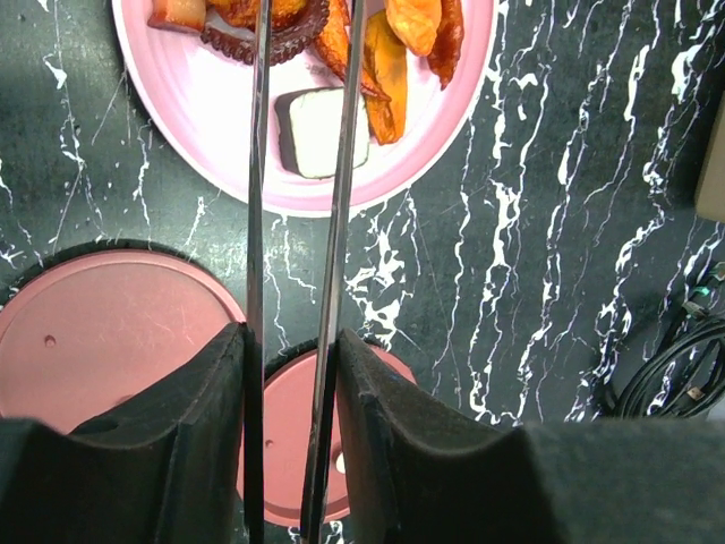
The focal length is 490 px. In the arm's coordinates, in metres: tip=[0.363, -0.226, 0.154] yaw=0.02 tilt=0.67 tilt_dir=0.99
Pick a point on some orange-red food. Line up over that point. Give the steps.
Orange-red food: at (417, 23)
Going straight down, the gripper lands at: (188, 233)
Error right in the image ≈ 0.114 m
Error up in the image ≈ 0.106 m
Image right, in the arm's axes = (cos(yaw), sin(yaw)) = (cos(0.02), sin(0.02)) = (1.000, 0.020)
Image up, in the arm's axes = (-sin(yaw), cos(yaw)) = (-0.020, 1.000)
Move = error right × image right + error up × image up = 0.114 × (1.000, 0.020) + 0.106 × (-0.020, 1.000) = (0.112, 0.108) m
Goal = tip + move = (0.363, -0.226) + (0.112, 0.108) = (0.475, -0.118) m
Distance to move = √(0.112² + 0.108²) = 0.156 m
Lined up already (within 0.02 m)? 0.156 ≥ 0.02, so no
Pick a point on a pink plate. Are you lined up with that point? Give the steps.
Pink plate: at (194, 85)
Going straight down, the gripper lands at: (188, 233)
Error right in the image ≈ 0.005 m
Error up in the image ≈ 0.075 m
Image right, in the arm's axes = (cos(yaw), sin(yaw)) = (cos(0.02), sin(0.02)) = (1.000, 0.020)
Image up, in the arm's axes = (-sin(yaw), cos(yaw)) = (-0.020, 1.000)
Move = error right × image right + error up × image up = 0.005 × (1.000, 0.020) + 0.075 × (-0.020, 1.000) = (0.004, 0.075) m
Goal = tip + move = (0.363, -0.226) + (0.004, 0.075) = (0.367, -0.151) m
Distance to move = √(0.004² + 0.075²) = 0.075 m
Lined up (within 0.02 m)? 0.075 ≥ 0.02, so no
